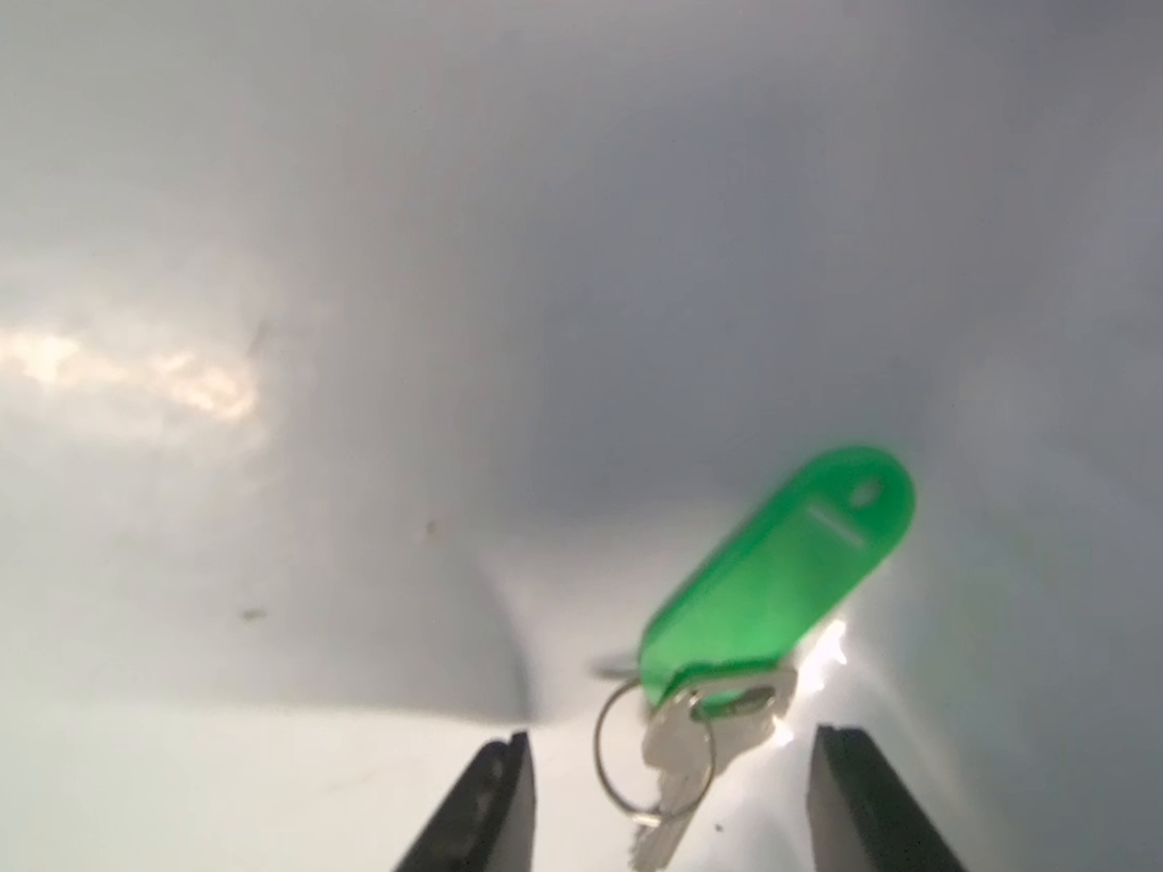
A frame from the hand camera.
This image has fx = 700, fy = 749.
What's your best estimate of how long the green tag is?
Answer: roughly 5.0 cm
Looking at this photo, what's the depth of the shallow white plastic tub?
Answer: roughly 6.0 cm
